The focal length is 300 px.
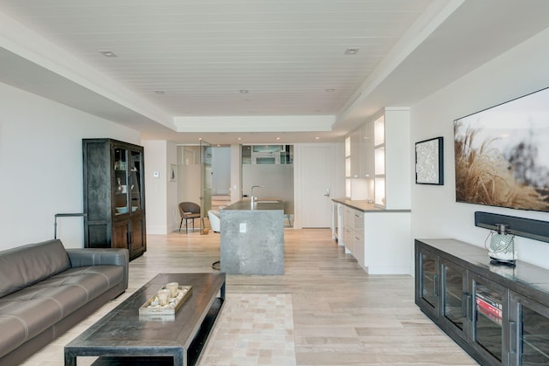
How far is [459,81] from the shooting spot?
3091mm

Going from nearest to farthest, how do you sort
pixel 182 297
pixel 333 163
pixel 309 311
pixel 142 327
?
pixel 142 327
pixel 182 297
pixel 309 311
pixel 333 163

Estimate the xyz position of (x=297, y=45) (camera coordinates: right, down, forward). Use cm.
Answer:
(22, -132, 292)

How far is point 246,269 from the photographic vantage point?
4390 millimetres

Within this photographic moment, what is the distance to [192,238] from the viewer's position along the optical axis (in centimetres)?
712

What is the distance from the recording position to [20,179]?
134 inches

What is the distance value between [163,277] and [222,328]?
2.48ft

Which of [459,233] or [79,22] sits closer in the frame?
[79,22]

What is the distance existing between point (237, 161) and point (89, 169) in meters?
4.45

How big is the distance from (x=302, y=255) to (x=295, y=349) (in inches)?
121

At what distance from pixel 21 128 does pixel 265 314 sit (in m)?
3.38

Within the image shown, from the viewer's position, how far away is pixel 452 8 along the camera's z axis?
186 cm

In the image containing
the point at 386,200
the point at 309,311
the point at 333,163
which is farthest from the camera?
the point at 333,163

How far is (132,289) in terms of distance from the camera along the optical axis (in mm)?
3775

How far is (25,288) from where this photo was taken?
8.78 feet

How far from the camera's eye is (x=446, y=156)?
338cm

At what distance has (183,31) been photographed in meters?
2.62

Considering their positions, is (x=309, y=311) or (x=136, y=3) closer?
(x=136, y=3)

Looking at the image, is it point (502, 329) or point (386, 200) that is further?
point (386, 200)

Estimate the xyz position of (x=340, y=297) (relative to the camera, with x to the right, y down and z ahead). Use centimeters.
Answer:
(75, 131, 346)

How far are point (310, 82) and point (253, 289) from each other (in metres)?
2.77

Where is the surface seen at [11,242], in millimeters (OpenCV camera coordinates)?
(-2839, 643, 3281)

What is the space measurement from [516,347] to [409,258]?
2574 millimetres
